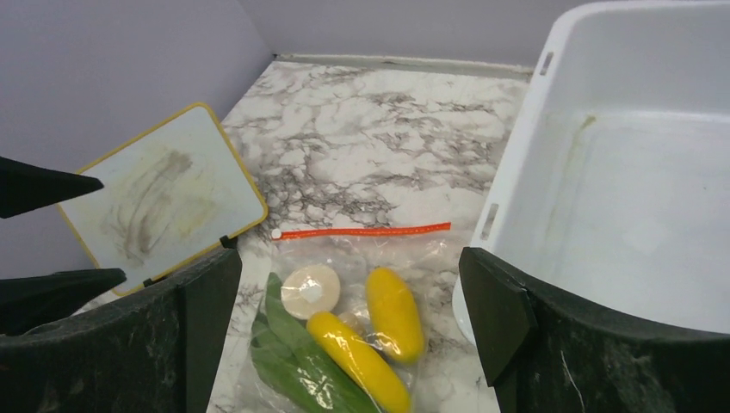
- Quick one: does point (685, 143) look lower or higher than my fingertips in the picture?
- Higher
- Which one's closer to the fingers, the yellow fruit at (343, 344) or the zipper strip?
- The yellow fruit
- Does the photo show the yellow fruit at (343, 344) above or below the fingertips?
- Below
